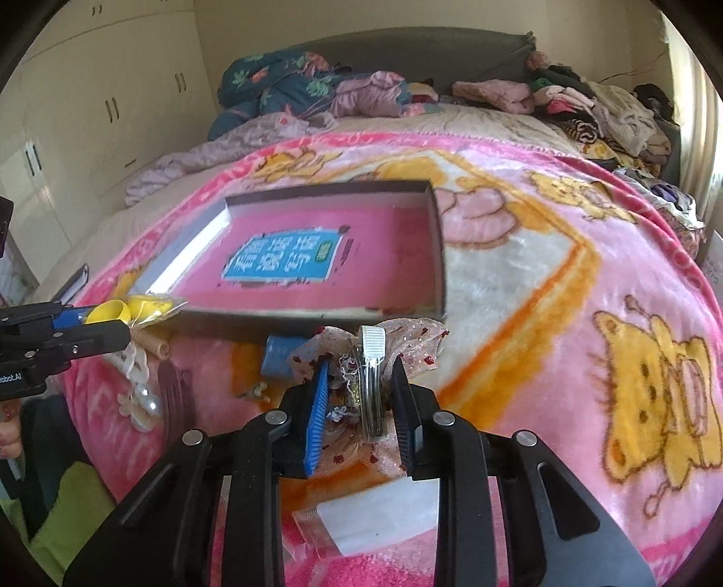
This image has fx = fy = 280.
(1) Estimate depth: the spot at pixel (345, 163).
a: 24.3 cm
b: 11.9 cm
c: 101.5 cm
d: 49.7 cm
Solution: d
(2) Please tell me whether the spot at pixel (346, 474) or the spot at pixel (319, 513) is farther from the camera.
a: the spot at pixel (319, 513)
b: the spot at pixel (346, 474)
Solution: b
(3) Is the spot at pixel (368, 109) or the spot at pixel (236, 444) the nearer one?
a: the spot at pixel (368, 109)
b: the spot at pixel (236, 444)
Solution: b
